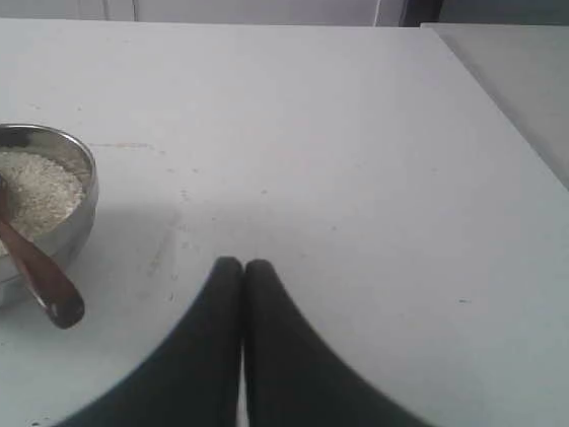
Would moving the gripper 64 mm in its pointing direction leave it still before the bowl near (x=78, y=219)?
Yes.

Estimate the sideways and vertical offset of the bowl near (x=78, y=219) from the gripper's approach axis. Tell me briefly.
Shift 90 mm left and 57 mm down.

